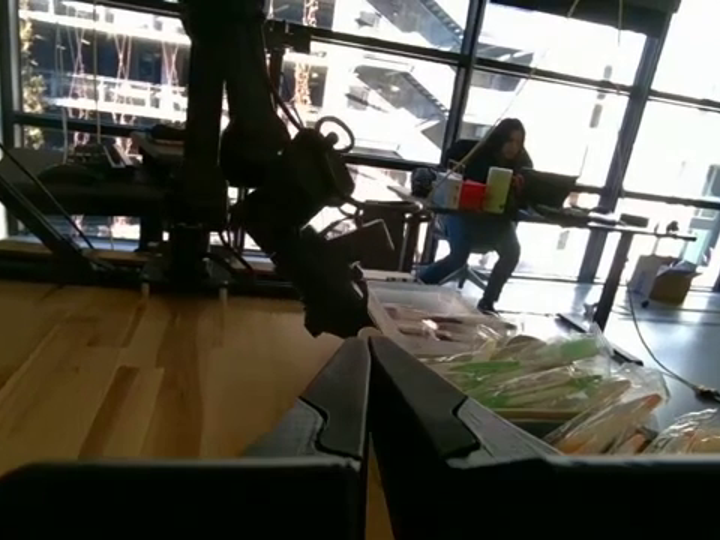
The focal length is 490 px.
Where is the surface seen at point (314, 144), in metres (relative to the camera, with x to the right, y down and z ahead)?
(-0.041, -0.111, 0.429)

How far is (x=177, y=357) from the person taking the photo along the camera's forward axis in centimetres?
50.8

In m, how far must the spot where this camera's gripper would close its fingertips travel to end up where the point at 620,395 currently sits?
0.343

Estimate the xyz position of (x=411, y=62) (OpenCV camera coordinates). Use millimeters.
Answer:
(361, -1476, 3489)

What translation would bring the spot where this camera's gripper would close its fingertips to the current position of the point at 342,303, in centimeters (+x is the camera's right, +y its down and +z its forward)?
(-2.1, 1.4, 36.0)

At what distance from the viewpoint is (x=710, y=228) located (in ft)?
14.599

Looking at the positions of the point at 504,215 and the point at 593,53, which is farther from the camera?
the point at 593,53

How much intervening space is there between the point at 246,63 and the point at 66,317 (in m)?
0.356

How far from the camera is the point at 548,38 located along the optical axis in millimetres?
3644

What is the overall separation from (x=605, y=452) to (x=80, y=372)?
0.444 meters

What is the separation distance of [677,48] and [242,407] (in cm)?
465.2

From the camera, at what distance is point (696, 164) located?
4249 mm

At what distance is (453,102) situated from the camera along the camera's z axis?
11.894 ft

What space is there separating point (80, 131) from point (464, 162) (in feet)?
8.275

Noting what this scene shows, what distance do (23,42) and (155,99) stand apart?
2.834 ft

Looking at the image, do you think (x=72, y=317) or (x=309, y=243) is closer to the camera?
(x=309, y=243)

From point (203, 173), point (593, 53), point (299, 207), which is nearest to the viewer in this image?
point (299, 207)

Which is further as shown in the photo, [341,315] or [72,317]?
[72,317]

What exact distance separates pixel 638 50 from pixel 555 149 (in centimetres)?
94.3

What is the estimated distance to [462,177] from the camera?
241.4cm

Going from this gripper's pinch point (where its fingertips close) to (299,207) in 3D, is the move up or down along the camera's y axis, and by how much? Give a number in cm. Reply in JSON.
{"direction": "up", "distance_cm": 7.4}

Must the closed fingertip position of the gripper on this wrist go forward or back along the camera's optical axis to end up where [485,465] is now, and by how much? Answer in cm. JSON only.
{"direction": "back", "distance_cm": 5.4}

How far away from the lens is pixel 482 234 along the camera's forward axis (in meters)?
2.768

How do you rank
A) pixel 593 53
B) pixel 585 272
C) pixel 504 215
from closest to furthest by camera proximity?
1. pixel 504 215
2. pixel 593 53
3. pixel 585 272

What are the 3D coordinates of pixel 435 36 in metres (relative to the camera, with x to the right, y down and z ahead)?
(0.529, -1.652, 3.485)

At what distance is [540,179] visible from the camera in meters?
2.565

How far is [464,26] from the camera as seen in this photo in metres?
3.504
